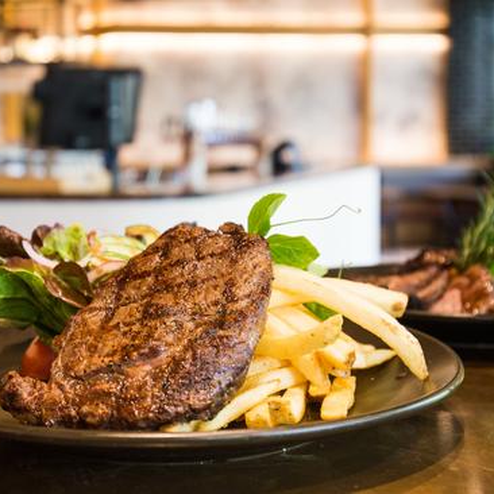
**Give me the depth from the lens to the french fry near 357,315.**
Looks like 72.8 cm.

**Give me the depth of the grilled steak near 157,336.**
Looks like 66.6 cm.

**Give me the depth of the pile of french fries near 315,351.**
Looks like 70.7 cm.

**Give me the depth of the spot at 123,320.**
Looks like 68.6 cm.

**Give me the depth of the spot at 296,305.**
Looks like 76.6 cm.

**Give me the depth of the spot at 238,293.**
Looks like 68.1 cm.

